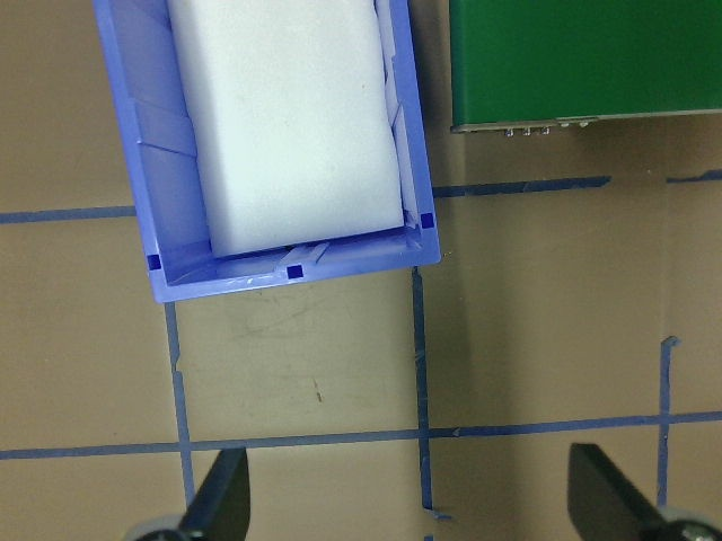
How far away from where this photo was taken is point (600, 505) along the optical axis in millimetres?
121

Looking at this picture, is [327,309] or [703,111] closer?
[703,111]

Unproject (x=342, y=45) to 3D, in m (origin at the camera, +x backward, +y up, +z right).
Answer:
(-0.430, 0.186, -0.019)

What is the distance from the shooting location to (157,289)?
35.8 cm

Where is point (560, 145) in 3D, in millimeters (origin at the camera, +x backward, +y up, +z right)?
(-475, 114, 177)

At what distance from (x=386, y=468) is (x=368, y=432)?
0.043 meters

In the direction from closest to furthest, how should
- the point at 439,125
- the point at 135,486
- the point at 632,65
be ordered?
1. the point at 632,65
2. the point at 439,125
3. the point at 135,486

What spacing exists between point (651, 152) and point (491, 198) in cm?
15.0

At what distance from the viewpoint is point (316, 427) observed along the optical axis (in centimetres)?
52.2

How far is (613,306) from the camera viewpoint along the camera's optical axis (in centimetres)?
49.8

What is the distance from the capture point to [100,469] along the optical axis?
533 mm

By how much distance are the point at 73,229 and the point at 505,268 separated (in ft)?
1.348

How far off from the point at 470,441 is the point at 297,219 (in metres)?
0.280

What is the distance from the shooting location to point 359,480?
53.1 cm

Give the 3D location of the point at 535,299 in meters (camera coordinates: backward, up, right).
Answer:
(-0.498, -0.027, 0.162)

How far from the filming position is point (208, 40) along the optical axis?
0.428 metres

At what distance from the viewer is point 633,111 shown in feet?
1.324

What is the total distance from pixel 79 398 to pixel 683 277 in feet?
1.966

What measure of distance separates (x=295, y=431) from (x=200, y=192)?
251mm

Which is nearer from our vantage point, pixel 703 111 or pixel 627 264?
pixel 703 111

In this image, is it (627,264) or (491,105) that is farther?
(627,264)

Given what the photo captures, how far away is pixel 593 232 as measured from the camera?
1.597 feet

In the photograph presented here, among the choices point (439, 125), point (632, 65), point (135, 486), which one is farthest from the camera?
point (135, 486)
